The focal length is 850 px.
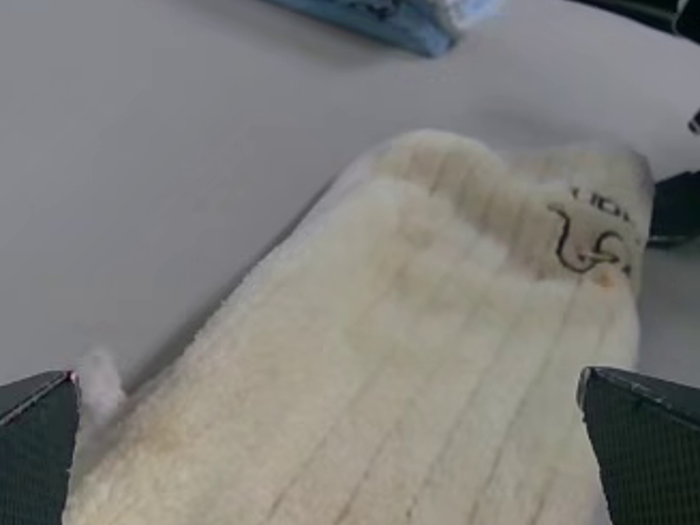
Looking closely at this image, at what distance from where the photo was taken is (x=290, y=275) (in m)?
0.257

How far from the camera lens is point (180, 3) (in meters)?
0.475

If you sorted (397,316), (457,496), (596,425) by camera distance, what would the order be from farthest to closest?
(397,316)
(457,496)
(596,425)

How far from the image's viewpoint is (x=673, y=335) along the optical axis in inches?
11.95

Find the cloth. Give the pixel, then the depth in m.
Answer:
[382, 517], 0.181 m

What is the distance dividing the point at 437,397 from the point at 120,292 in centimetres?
9.3

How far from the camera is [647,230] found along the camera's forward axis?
345mm

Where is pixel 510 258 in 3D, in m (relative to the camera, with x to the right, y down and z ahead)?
(0.056, -0.001, 0.308)

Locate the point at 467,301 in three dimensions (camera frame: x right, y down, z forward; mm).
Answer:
(36, 12, 271)

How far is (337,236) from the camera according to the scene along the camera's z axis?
0.283 m

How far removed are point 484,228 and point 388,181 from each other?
41mm

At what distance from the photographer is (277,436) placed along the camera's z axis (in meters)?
0.189

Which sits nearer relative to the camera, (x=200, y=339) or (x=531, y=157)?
(x=200, y=339)

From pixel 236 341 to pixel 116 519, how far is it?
0.232 ft

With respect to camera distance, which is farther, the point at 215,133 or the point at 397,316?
the point at 215,133

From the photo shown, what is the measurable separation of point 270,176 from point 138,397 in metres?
0.139

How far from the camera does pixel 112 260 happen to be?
251 mm

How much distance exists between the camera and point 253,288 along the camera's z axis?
9.75 inches
